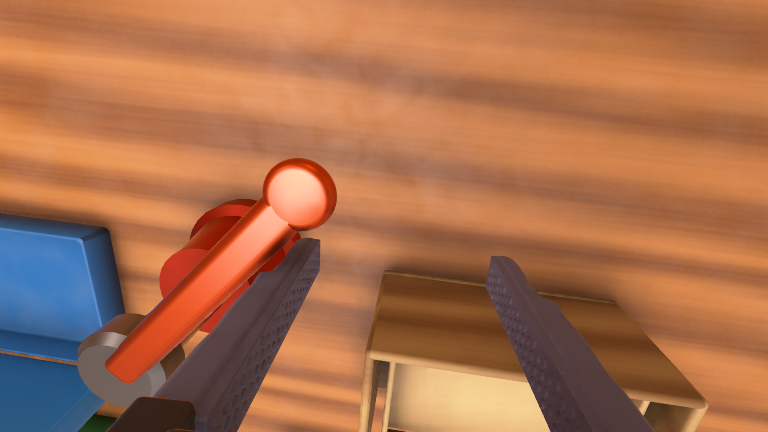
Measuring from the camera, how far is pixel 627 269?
0.257 m

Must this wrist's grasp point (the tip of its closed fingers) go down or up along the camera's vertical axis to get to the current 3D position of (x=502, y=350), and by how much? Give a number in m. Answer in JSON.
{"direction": "down", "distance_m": 0.055}

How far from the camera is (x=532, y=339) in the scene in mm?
108

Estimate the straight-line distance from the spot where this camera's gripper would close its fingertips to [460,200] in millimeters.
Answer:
104

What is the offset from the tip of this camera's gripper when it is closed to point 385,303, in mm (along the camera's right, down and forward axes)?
(-8, 36, 66)

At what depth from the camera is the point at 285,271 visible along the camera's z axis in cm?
13.0

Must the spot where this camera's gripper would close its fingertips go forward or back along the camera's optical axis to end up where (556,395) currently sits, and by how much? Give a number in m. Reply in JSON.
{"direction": "back", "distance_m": 0.075}

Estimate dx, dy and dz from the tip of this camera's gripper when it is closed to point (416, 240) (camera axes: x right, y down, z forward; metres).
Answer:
(0.016, -0.004, 0.101)

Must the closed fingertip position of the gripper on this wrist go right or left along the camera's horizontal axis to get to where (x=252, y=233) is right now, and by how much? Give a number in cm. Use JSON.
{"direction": "left", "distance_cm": 5.6}

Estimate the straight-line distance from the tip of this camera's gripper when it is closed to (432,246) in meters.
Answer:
0.105

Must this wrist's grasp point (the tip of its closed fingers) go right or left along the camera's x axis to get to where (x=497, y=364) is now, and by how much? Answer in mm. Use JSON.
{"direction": "right", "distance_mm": 52}

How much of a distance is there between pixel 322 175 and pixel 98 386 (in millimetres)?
154

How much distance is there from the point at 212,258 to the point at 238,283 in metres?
0.014

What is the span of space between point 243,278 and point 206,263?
0.015m

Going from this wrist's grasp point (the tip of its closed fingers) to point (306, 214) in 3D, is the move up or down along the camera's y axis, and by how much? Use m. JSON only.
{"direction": "up", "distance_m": 0.023}

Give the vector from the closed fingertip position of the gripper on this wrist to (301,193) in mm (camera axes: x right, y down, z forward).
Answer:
(-37, -30, -50)

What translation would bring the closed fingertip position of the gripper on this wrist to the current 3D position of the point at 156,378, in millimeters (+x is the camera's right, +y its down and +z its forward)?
(-114, 52, -8)

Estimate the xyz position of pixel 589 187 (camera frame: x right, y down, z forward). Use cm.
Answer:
(14.3, -2.0, 24.0)

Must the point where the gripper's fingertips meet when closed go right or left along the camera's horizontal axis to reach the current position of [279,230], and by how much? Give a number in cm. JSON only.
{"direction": "left", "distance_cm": 4.6}

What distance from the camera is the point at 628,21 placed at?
0.674 feet
